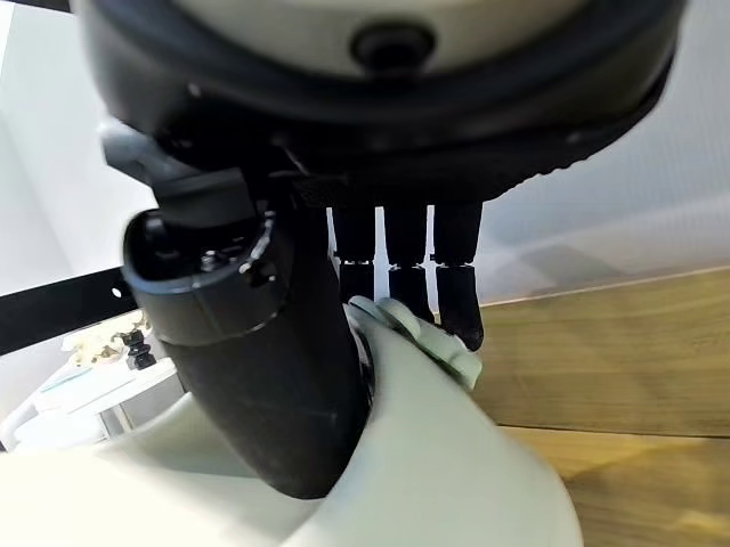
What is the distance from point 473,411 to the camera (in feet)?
0.289

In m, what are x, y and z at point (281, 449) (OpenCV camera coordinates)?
(-0.017, 0.034, 0.071)

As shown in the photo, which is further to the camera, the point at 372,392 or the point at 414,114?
the point at 372,392

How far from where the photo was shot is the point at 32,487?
9.6cm

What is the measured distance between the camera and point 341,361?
2.80 inches

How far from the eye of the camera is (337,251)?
134mm

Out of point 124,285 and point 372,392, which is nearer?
point 372,392

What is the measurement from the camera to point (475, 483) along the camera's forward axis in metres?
0.074

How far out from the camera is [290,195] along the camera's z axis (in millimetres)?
62

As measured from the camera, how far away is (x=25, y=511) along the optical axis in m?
0.094

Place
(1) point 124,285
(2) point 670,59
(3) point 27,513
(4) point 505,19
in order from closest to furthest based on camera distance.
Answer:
(4) point 505,19, (2) point 670,59, (3) point 27,513, (1) point 124,285

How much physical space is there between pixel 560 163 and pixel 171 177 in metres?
0.066

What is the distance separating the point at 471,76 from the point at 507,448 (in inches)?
3.34

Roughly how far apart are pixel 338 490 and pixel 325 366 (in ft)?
0.072

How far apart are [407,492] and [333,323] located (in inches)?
1.36

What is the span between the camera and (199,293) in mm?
51

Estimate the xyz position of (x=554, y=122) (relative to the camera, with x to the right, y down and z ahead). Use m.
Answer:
(0.029, -0.024, 0.052)

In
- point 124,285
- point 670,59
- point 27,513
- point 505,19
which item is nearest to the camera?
point 505,19

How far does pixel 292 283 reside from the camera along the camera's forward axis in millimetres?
60

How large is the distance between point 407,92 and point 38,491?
0.447 feet

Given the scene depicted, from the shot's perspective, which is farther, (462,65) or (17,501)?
(17,501)

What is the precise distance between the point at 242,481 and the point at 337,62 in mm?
101

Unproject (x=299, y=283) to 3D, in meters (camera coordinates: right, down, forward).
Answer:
(-0.011, 0.000, 0.061)
